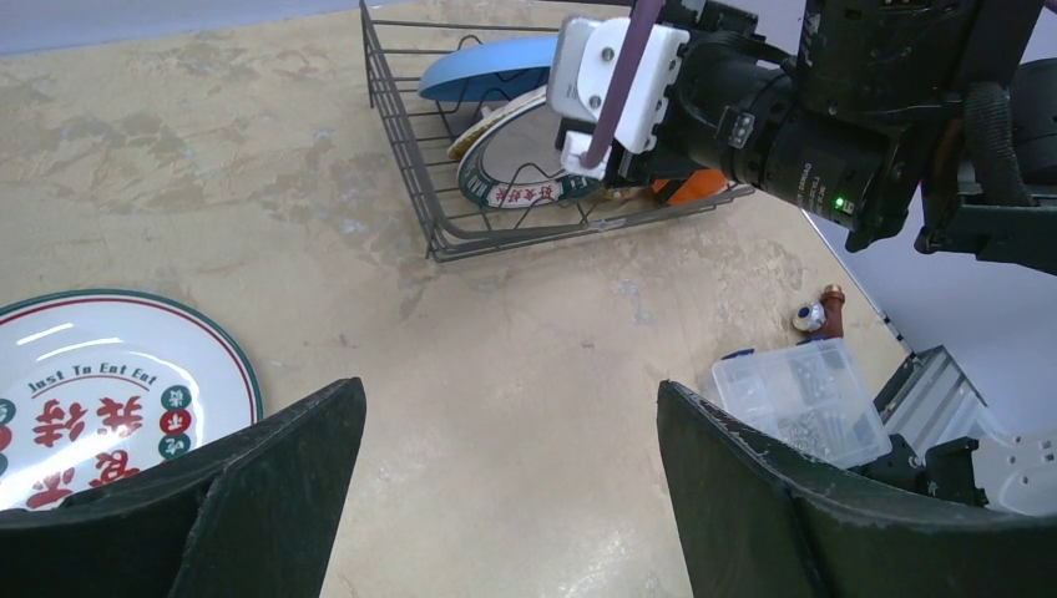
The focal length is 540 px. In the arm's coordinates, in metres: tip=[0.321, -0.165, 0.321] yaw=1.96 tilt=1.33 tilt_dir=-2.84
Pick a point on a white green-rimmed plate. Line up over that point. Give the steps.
White green-rimmed plate: at (130, 383)
Going straight down, the gripper lands at: (376, 506)
Offset right in the picture ~ -0.177 m
Offset up in the picture ~ 0.071 m
Picture right, in the arm's axes = (cos(yaw), sin(yaw)) = (cos(1.96), sin(1.96)) = (-0.379, 0.925)
Picture up, in the arm's axes = (-sin(yaw), cos(yaw)) = (-0.925, -0.379)
Move = offset right * picture right + offset up * picture up = -0.177 * (-0.379, 0.925) + 0.071 * (-0.925, -0.379) = (0.001, -0.191) m
Goal = tip + move = (0.321, -0.165) + (0.001, -0.191) = (0.322, -0.356) m
Length of the move = sqrt(0.001**2 + (-0.191)**2) = 0.191 m
Lined up before the move (within 0.02 m)? 0.191 >= 0.02, so no
